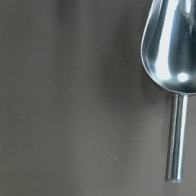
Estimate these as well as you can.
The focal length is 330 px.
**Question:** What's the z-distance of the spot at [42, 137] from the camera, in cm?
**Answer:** ~40.2 cm.

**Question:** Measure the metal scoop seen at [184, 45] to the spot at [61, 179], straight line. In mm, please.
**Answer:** ~211 mm.

